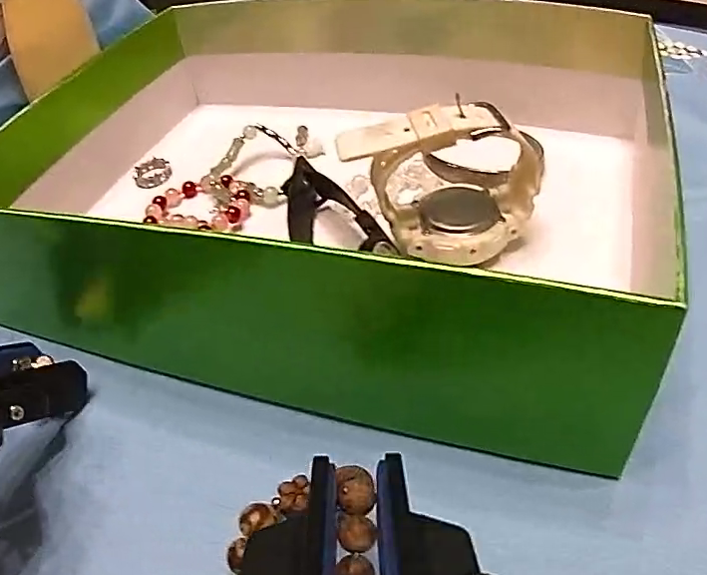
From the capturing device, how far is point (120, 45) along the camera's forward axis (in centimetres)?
30.8

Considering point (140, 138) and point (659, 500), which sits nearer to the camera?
point (659, 500)

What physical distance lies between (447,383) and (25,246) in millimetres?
150

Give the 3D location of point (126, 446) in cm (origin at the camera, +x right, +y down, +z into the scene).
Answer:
(-8.0, 5.5, 19.9)

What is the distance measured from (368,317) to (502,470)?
2.64 inches

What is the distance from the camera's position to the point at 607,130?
0.299 m

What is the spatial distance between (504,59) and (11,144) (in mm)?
247

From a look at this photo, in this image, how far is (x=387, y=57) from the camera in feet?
1.043

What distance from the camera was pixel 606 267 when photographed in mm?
232

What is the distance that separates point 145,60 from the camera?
1.078 feet

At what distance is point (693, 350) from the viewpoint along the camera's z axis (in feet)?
0.651

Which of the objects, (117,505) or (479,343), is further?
(117,505)

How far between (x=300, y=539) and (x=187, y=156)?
0.926 feet

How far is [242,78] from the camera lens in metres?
0.361

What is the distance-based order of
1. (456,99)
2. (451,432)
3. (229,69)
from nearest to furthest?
(451,432), (456,99), (229,69)

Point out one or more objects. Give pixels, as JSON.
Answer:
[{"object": "brown bead bracelet", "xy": [355, 533]}]

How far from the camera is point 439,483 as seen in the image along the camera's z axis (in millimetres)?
177

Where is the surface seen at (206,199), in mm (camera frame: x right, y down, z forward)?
(-74, -45, 301)
